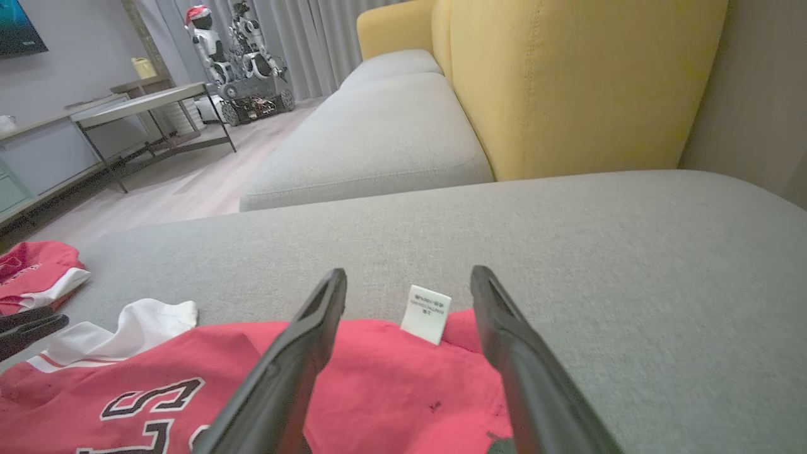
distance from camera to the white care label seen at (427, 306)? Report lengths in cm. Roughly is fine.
approx. 19 cm
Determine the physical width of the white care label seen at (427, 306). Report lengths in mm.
approx. 26 mm
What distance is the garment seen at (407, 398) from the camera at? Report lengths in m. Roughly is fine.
approx. 0.18 m
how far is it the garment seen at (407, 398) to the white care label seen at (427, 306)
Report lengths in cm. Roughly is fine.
approx. 5 cm
